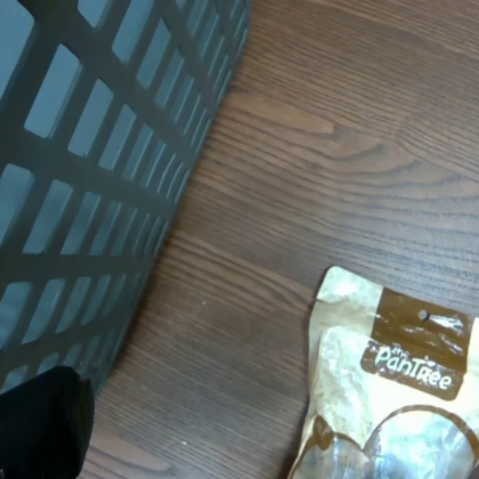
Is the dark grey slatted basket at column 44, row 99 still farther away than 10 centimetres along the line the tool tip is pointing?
no
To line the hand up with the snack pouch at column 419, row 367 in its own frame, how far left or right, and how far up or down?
right by 8.8 centimetres; down by 13.9 centimetres
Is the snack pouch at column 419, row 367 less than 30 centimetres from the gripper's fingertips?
yes
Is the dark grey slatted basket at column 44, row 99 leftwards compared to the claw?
yes
